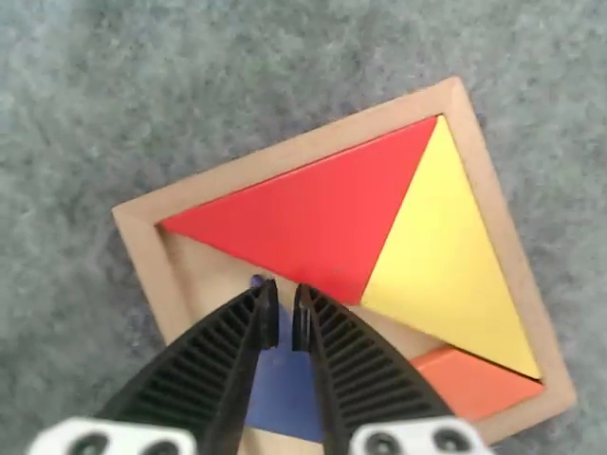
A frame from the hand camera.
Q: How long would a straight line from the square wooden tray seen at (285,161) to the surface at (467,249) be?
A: 0.068 metres.
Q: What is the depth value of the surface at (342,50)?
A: 0.150 metres.
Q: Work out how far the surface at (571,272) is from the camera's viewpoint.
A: 0.159 metres.
